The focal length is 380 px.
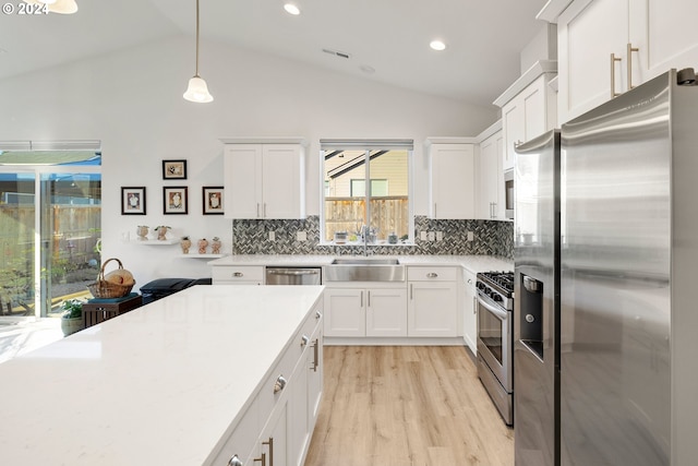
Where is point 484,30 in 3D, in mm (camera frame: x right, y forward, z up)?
(1013, 2836, 1514)

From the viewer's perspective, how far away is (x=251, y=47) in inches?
177

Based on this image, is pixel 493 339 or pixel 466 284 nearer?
pixel 493 339

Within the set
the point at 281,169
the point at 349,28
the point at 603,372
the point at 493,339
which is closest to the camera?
the point at 603,372

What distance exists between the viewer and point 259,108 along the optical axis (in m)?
4.59

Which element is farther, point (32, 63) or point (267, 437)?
point (32, 63)

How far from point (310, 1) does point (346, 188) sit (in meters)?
2.17

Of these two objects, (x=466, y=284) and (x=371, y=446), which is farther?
(x=466, y=284)

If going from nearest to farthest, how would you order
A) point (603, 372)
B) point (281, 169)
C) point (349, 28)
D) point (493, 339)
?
point (603, 372), point (493, 339), point (349, 28), point (281, 169)

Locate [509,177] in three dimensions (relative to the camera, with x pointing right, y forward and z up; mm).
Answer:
(1305, 3084, 451)

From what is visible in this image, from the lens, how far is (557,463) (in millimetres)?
1501

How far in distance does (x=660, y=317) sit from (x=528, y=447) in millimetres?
1104

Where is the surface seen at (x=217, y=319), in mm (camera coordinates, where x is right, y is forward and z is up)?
(-582, 1685, -382)

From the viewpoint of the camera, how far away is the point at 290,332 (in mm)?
1527

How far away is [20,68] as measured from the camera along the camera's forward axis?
4.54 metres

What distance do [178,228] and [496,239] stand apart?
388 cm

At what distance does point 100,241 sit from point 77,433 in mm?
4773

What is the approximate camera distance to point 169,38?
466 cm

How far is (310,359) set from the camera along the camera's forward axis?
2.03m

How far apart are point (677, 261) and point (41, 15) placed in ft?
16.3

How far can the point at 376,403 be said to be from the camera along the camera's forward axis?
277cm

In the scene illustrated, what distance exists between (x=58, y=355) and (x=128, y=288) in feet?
8.68

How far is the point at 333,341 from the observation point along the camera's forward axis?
400 cm
